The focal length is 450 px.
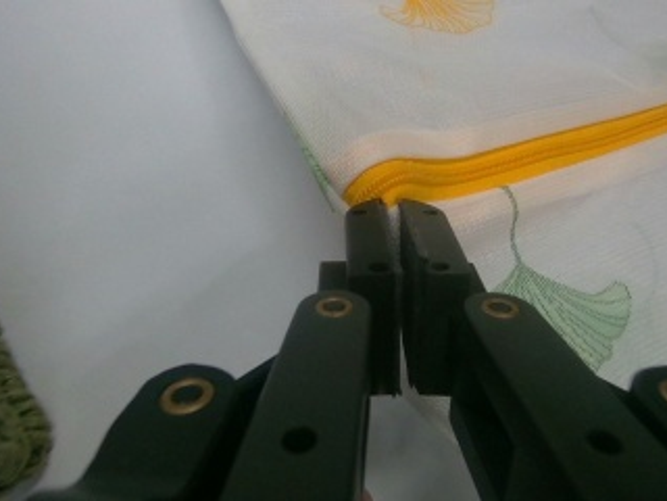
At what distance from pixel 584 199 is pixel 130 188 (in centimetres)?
14.2

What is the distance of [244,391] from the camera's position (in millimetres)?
65

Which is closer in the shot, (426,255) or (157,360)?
(426,255)

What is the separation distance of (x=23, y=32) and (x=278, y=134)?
100 mm

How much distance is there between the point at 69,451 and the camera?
0.108 meters

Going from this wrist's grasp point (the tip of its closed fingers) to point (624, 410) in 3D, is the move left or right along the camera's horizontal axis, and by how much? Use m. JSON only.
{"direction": "right", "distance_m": 0.024}

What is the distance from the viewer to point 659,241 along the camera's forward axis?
5.28 inches

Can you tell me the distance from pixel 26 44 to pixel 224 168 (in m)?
0.087

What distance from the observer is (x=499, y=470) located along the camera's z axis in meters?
0.066

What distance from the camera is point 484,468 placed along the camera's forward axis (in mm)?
69

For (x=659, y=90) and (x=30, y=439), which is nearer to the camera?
(x=30, y=439)

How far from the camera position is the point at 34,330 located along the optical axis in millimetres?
119

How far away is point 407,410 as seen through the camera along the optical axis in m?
0.099

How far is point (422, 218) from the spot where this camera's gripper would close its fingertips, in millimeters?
10

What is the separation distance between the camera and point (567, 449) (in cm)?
4.8

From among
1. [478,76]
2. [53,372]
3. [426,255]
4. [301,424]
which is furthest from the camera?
[478,76]

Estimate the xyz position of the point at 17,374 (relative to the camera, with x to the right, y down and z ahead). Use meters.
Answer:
(-0.076, 0.030, 0.113)

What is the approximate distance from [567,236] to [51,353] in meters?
0.145

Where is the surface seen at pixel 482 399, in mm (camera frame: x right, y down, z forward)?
(24, 24, 71)

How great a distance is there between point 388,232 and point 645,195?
0.104m

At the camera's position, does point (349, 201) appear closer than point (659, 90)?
Yes

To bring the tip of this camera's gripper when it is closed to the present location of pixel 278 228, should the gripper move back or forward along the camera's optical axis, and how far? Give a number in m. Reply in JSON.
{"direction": "forward", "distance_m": 0.025}

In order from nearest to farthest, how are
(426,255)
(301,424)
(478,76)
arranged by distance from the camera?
(301,424) < (426,255) < (478,76)

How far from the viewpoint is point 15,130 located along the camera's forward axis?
146 millimetres

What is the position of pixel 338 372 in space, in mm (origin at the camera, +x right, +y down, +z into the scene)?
(1, 17, 62)

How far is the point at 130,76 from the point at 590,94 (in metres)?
0.165

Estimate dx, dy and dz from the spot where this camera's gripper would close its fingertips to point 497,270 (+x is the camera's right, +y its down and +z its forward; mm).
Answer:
(34, 10, 15)
